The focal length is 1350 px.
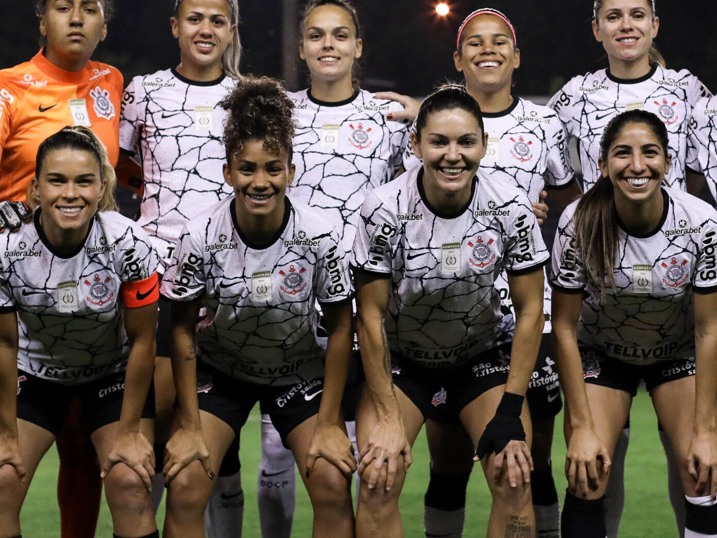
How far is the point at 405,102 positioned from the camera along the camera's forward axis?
5165 mm

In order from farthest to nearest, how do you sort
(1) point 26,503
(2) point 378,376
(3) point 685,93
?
1. (1) point 26,503
2. (3) point 685,93
3. (2) point 378,376

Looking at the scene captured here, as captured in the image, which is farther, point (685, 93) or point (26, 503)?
point (26, 503)

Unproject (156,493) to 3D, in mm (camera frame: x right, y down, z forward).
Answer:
(-743, 826, 4978)

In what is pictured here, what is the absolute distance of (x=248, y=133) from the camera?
14.2 feet

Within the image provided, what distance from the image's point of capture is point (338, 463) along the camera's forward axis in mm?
4330

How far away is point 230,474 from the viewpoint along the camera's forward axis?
16.6 ft

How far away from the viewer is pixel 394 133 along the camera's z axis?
5.07 m

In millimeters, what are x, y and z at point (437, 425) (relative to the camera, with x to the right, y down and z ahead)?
(281, 555, 4778)

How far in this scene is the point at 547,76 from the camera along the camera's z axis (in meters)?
38.8

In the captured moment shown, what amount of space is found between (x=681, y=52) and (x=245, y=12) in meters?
13.1

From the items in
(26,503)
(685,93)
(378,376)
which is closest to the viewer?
(378,376)

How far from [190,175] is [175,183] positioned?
62mm

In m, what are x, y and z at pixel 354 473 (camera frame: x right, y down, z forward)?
(-0.01, 0.70, 4.63)

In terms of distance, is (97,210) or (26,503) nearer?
(97,210)

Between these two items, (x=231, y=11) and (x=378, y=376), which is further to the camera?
(x=231, y=11)

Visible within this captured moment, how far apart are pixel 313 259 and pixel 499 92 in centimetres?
107

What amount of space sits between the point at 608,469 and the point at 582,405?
0.23 metres

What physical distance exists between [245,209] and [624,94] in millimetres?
1600

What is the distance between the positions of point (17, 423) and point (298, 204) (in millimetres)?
1165

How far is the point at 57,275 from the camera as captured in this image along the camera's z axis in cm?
435

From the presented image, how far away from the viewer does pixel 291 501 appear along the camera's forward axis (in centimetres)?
513

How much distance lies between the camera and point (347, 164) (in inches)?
196
